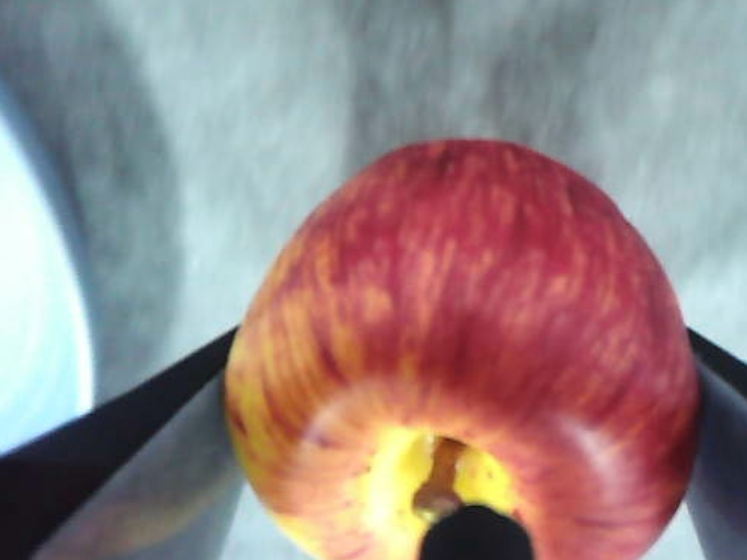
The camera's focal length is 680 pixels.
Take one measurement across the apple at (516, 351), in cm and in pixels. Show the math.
Real span ≈ 6.4 cm
Edges: (231, 351), (691, 351)
Span in pixels = 691 - 231 = 460 px
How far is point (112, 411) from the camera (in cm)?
8.9
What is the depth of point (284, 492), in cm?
8.9
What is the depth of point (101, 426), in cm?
8.6
